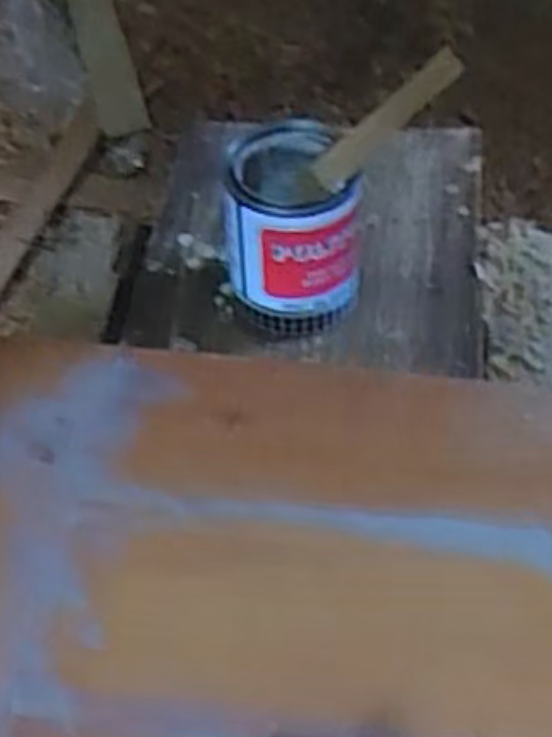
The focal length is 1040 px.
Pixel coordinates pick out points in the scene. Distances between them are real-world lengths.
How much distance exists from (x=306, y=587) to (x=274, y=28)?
1169 millimetres

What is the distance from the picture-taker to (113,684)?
613 millimetres

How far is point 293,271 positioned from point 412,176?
0.265 metres

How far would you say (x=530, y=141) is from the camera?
5.378 feet

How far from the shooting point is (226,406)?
75.7 centimetres

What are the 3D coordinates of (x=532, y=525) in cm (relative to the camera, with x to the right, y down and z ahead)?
(16.9, 10.4, 67.7)

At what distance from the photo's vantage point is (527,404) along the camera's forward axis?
749mm

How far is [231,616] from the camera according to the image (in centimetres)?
64.6

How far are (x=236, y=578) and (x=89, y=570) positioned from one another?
0.094 m

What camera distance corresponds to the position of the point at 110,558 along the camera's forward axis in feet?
2.199

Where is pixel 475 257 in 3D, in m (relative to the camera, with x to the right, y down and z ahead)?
(0.179, -0.098, 0.941)

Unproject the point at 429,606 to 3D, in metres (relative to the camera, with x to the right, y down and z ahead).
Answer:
(0.097, 0.150, 0.646)

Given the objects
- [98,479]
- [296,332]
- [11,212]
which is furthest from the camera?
[11,212]

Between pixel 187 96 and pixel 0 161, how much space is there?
28.6 centimetres

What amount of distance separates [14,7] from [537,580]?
4.317 feet

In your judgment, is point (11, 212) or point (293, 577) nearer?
point (293, 577)

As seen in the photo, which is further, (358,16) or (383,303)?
(358,16)

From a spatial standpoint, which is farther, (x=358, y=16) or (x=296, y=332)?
(x=358, y=16)

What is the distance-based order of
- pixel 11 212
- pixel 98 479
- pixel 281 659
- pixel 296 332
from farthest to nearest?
pixel 11 212 → pixel 296 332 → pixel 98 479 → pixel 281 659

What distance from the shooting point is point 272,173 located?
876mm

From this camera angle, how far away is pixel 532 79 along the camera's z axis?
1.649 m

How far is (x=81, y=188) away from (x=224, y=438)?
87.4 cm

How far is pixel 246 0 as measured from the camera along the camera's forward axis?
1.589 meters
